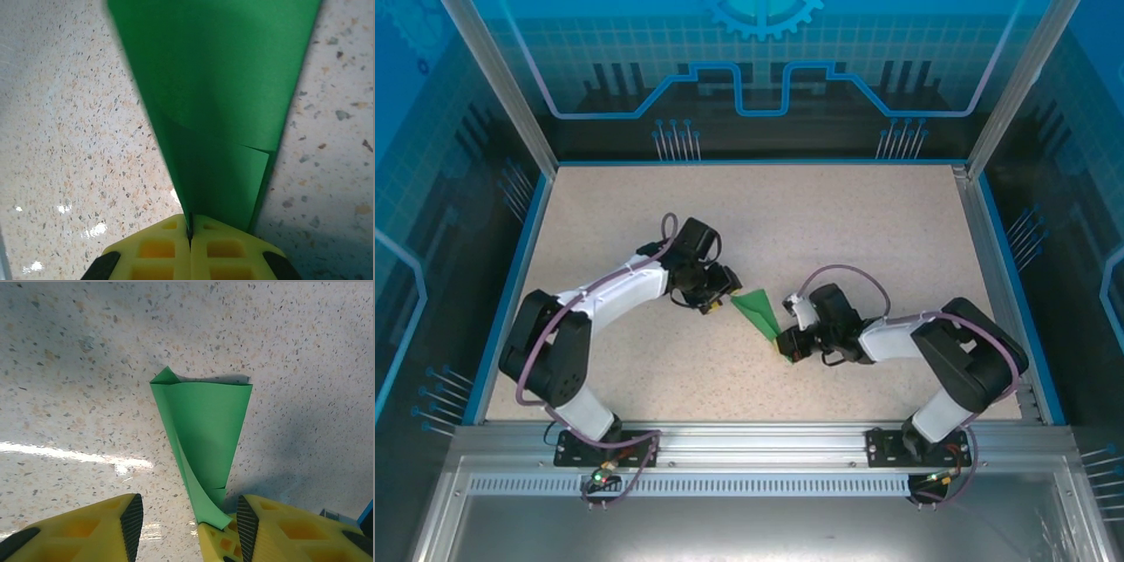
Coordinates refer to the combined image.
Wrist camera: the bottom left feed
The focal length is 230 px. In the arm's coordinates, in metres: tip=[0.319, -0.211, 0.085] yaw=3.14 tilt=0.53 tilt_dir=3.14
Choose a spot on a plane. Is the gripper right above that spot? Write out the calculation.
Plane: pixel (204, 422)
Spot straight below the gripper: (133, 429)
Error right in the picture ≈ 0.054 m
Error up in the picture ≈ -0.008 m, after correcting for the viewing angle (in raw pixels, the point is above the landing spot)
Picture right, in the arm's axes = (cos(yaw), sin(yaw)) = (cos(3.14), sin(3.14)) = (-1.000, 0.002)
Picture up, in the arm's axes = (-sin(yaw), cos(yaw)) = (-0.002, -1.000)
Move = error right × picture right + error up × picture up = 0.054 × (-1.000, 0.002) + (-0.008) × (-0.002, -1.000) = (-0.054, 0.008) m
Goal = tip + move = (0.319, -0.211) + (-0.054, 0.008) = (0.265, -0.203) m
Length of the move = √((-0.054)² + 0.008²) = 0.055 m
Lined up (within 0.02 m)? 0.055 ≥ 0.02, so no
